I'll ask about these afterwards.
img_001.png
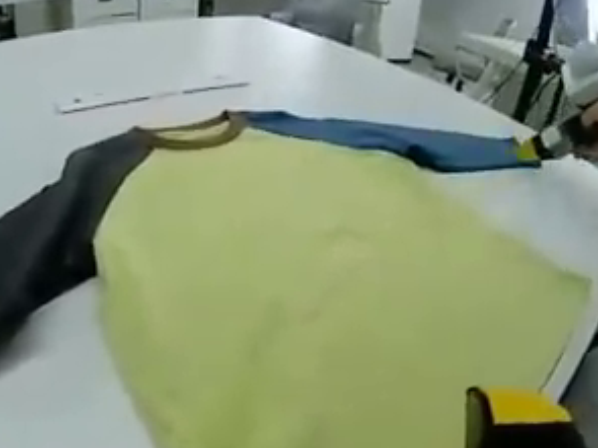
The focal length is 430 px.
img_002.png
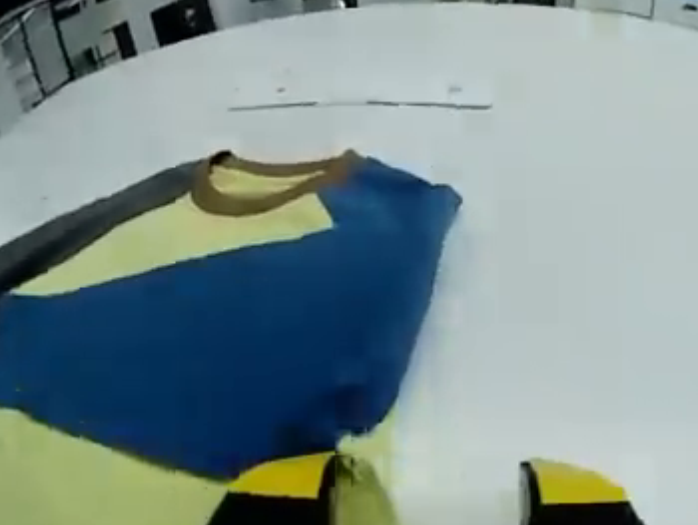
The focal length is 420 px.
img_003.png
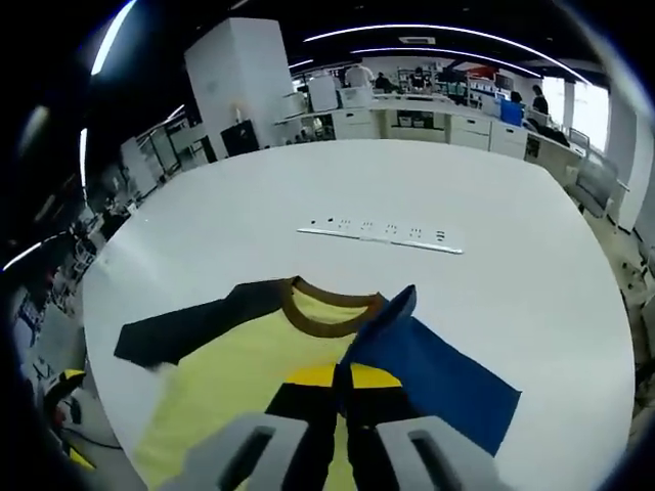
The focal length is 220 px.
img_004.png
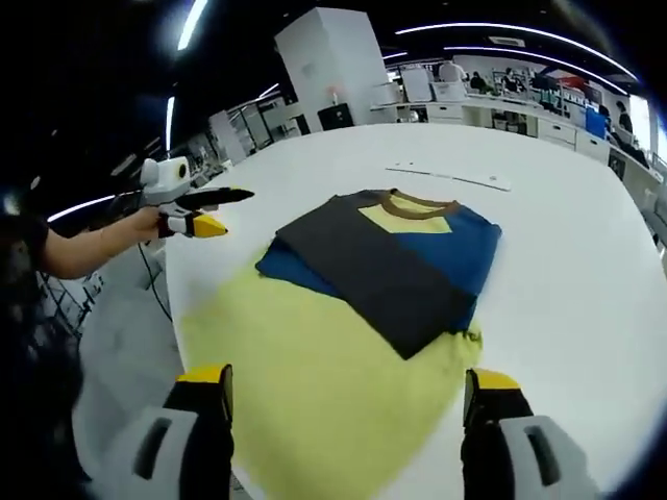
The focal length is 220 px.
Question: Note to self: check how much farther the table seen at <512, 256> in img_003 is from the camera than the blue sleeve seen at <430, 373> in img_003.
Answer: 10.1 cm

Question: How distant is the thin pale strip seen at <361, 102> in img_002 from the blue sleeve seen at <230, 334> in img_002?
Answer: 27.7 cm

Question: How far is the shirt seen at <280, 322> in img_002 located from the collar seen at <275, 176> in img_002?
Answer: 14.1 cm

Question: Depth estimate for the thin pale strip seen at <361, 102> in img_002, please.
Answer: 38.8 cm

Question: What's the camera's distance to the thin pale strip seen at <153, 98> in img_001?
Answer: 54.0 cm

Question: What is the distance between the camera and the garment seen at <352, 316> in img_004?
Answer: 22.9 cm

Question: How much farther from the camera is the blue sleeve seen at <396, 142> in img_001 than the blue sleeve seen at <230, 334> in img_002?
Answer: 32.1 cm

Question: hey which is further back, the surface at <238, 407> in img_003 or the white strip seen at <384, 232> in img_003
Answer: the white strip seen at <384, 232> in img_003

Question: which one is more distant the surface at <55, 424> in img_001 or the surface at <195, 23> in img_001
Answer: the surface at <195, 23> in img_001

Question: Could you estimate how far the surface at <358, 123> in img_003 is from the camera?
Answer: 175.8 cm

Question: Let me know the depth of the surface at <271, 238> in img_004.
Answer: 40.1 cm

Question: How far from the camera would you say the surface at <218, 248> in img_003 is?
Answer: 42.1 cm

